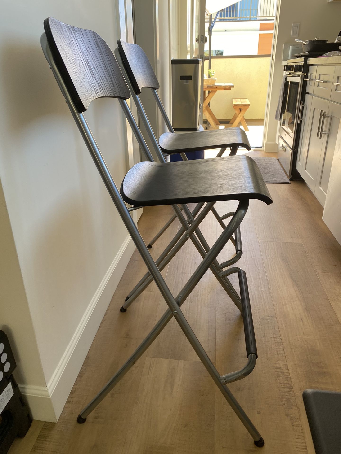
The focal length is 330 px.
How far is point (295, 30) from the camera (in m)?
3.326
